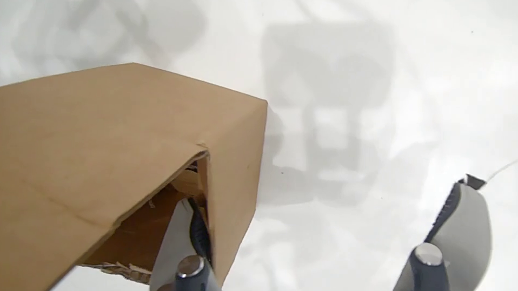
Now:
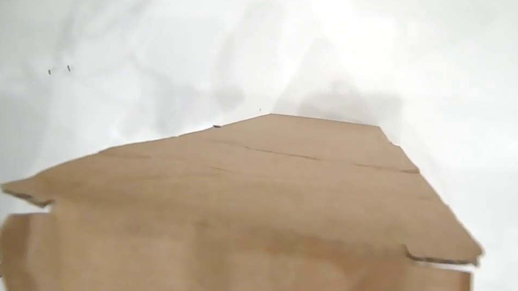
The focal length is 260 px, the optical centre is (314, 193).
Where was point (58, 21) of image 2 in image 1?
out of view
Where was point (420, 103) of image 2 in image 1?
[259, 52]
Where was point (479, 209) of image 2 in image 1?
[364, 170]
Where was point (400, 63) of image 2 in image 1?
[219, 3]
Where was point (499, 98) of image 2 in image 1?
[354, 30]
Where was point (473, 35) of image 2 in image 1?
out of view
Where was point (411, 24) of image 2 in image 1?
out of view
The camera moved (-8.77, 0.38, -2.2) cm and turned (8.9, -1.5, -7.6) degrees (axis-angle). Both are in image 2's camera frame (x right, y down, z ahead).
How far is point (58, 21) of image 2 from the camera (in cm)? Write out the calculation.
Same point in image 1: out of view, so can't triangulate
Depth by eye ≈ 19.1 cm
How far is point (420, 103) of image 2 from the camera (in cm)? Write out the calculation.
Same point in image 1: (259, 52)
Lens distortion: small
With the camera's turn undone = (259, 52) rotated by (-8.9, 1.5, 7.6) degrees = (285, 96)
Shift in x = 285 − 420 = -135 px
Pixels from centre = 285 − 314 = -29 px
Depth = (focal length × move right − pixels from centre × move ahead) / shift = (260 × (-8.77) − (-29) × (-2.2)) / (-135) = (-2280.2 − 63.8) / (-135) = -2344 / (-135) = 17.4 cm
